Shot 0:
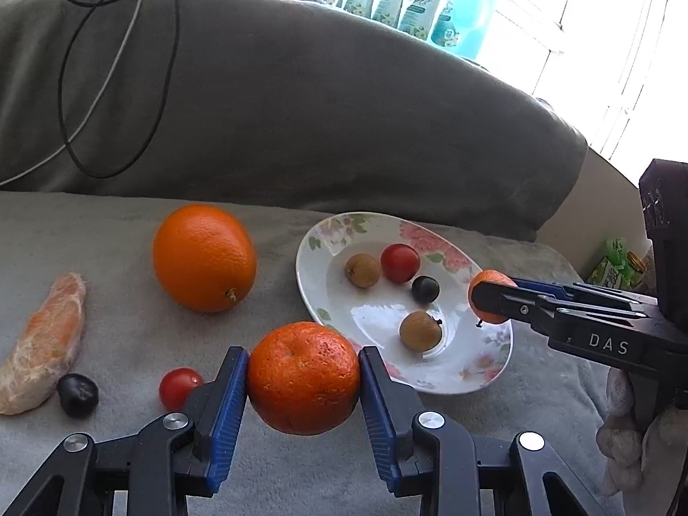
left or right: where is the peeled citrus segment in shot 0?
Left.
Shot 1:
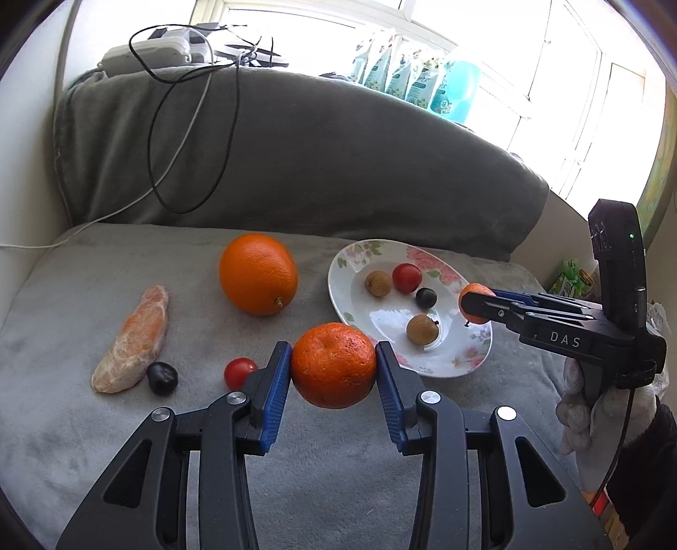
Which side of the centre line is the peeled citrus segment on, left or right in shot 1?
Left.
